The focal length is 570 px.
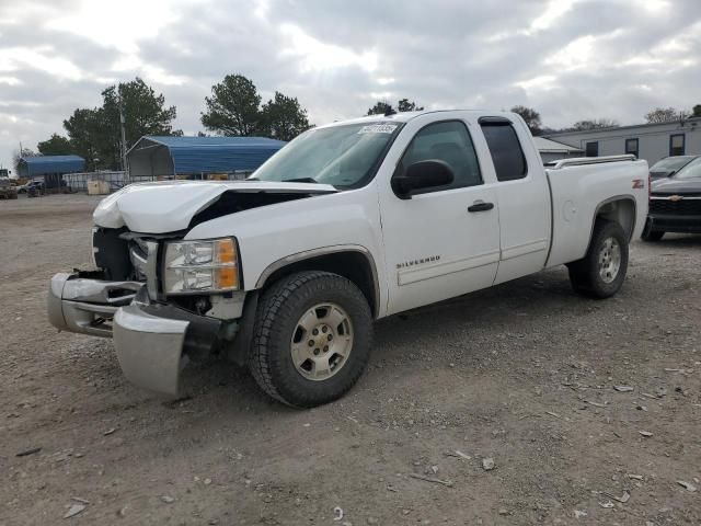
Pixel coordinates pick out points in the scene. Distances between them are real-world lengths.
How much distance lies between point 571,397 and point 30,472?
10.3 feet

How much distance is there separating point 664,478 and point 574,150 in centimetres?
3912

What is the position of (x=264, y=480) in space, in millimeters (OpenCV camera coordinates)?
(-426, 1078, 2822)

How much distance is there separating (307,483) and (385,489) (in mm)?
384

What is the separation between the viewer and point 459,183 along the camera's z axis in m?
4.36

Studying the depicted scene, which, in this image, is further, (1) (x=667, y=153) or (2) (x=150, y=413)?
(1) (x=667, y=153)

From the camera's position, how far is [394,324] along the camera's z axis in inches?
207

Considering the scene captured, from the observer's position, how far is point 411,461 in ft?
9.63

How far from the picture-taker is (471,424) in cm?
331

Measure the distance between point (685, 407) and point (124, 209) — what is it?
361 cm

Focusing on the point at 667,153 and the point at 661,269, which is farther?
the point at 667,153

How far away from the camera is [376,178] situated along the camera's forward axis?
383 cm

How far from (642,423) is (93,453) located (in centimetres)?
310

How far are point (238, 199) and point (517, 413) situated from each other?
83.1 inches

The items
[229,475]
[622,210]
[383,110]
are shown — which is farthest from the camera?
[622,210]

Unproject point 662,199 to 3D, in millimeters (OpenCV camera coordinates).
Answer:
(5365, -1084, 9797)

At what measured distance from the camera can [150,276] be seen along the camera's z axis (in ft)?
10.6

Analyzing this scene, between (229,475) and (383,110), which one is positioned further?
(383,110)

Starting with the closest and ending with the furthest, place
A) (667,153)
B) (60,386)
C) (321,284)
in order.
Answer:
(321,284)
(60,386)
(667,153)

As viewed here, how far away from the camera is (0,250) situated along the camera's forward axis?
11930 mm

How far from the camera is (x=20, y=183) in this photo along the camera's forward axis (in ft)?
195

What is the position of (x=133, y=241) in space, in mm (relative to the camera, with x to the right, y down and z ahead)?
(-1516, -149, 3969)

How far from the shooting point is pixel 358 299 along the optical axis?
11.8 feet
